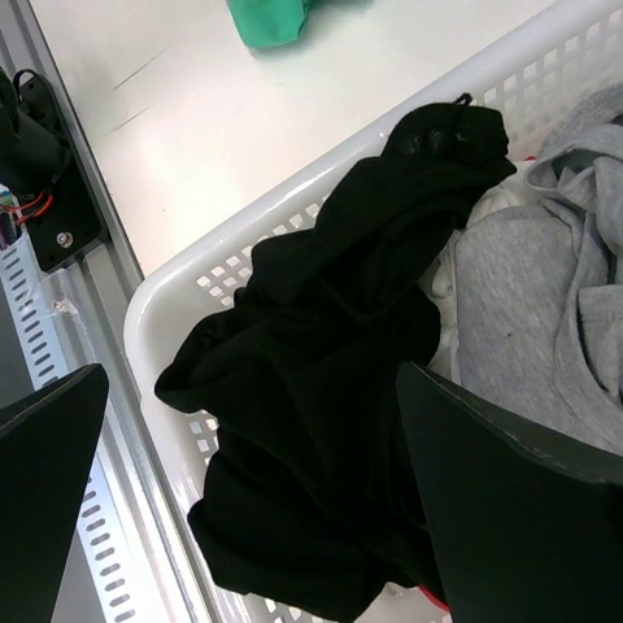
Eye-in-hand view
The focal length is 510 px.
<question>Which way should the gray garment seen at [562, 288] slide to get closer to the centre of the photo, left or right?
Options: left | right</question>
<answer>left</answer>
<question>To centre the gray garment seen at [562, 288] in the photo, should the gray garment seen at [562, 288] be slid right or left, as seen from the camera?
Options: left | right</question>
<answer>left</answer>
